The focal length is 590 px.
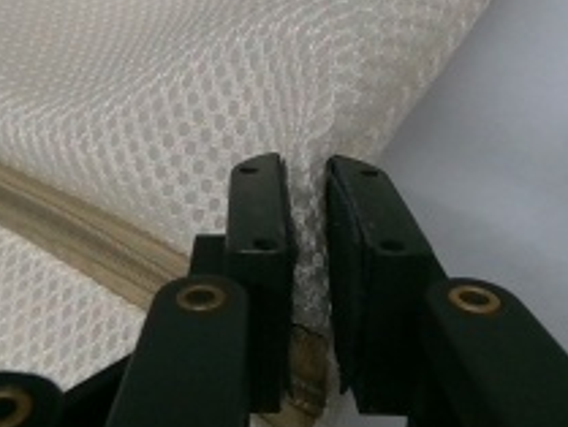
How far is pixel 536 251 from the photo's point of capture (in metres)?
0.136

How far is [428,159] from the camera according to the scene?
0.488 ft

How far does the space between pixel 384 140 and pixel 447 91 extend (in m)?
0.026

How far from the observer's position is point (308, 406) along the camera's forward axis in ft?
0.314

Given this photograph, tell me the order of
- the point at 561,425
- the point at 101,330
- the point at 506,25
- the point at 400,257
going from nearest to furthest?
1. the point at 561,425
2. the point at 400,257
3. the point at 101,330
4. the point at 506,25

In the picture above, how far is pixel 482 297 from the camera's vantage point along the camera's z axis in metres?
0.072

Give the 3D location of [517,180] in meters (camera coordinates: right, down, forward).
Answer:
(0.055, -0.008, 0.143)

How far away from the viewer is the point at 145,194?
0.408ft

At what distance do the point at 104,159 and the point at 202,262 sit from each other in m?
0.054

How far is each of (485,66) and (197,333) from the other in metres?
0.122

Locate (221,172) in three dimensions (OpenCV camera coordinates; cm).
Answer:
(-1.3, -0.8, 11.8)

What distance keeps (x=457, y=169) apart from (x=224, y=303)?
3.68 inches

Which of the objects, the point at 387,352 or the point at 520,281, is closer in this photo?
the point at 387,352

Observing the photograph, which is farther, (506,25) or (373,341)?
(506,25)

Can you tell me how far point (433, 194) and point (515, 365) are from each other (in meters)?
0.088

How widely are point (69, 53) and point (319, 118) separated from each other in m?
0.094

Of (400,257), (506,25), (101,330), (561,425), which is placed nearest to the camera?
(561,425)

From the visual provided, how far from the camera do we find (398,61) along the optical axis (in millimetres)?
122

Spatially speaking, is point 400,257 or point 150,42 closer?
point 400,257

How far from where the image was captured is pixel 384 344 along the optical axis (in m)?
0.078

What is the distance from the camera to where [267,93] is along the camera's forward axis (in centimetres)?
12.1

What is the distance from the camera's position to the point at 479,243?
0.139 metres

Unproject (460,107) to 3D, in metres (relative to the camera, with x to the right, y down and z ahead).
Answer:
(0.045, -0.027, 0.153)
